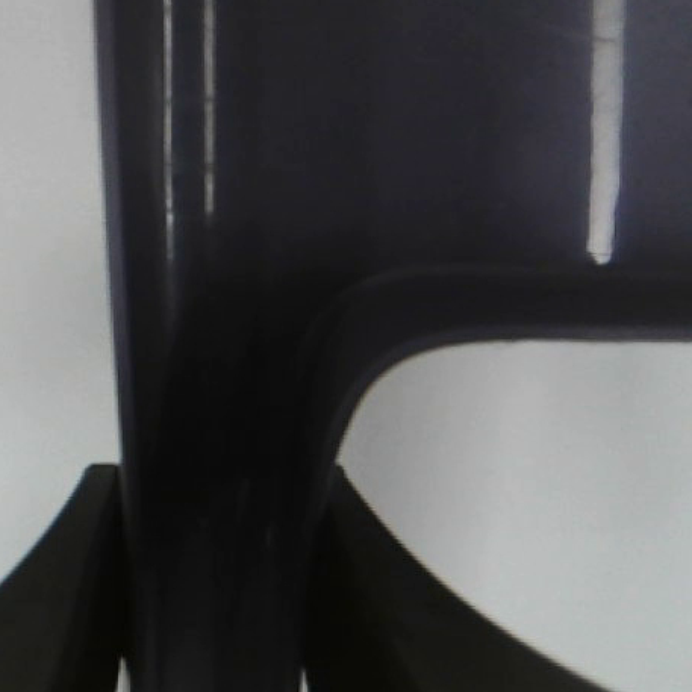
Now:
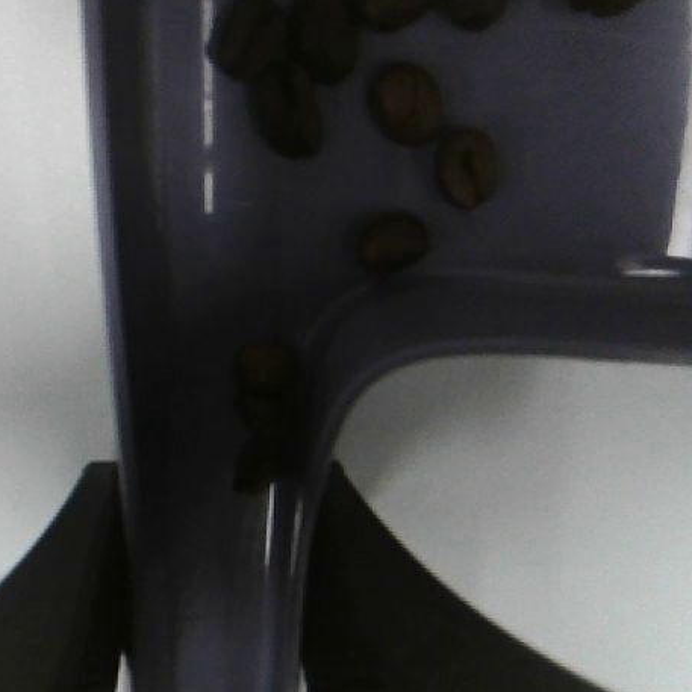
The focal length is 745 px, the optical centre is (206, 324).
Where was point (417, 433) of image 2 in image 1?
[393, 382]
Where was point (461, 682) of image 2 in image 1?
on the gripper
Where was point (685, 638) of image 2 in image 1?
[556, 528]
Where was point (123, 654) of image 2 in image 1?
on the gripper
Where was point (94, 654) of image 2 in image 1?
on the gripper
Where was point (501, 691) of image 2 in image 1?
on the gripper
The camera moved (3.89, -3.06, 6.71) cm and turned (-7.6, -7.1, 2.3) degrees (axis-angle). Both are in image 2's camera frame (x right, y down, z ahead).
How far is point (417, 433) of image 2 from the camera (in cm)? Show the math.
In image 1: (393, 382)
Lens distortion: small
Corrected for the turn = (393, 382) rotated by (7.6, 7.1, -2.3) degrees = (495, 273)
Disparity in y = 273 - 433 = -160 px
Pixels from centre = 273 - 324 = -51 px
Depth = (focal length * move down - pixels from centre * move ahead) / disparity = (745 * (-3.06) - (-51) * 6.71) / (-160) = (-2279.7 - (-342.21)) / (-160) = -1937.49 / (-160) = 12.1 cm
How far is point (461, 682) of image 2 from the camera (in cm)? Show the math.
In image 1: it moves with the camera, so can't triangulate
Estimated depth ≈ 6.5 cm
